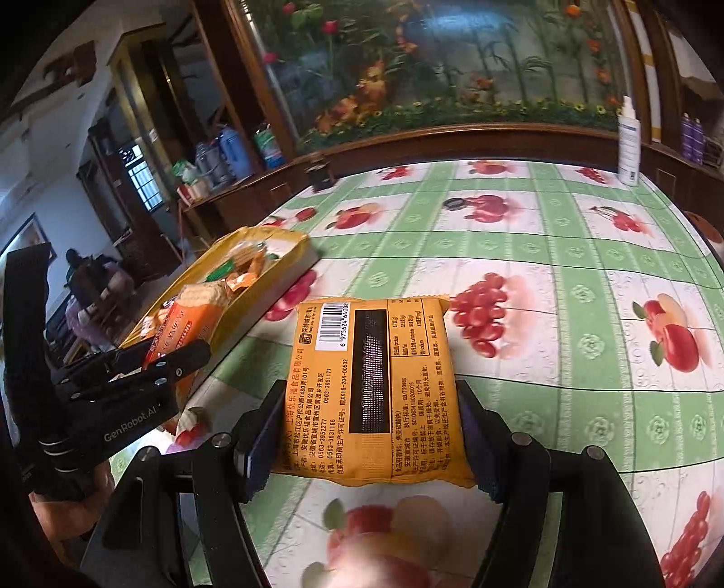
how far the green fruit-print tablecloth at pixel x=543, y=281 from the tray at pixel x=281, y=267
10.7 inches
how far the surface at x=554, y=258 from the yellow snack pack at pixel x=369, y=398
9.6 inches
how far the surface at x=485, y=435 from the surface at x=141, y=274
186.5 inches
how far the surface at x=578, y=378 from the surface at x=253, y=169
69.3 inches
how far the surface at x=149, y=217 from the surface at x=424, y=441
159.8 inches
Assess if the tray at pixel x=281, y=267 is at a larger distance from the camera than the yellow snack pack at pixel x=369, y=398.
yes
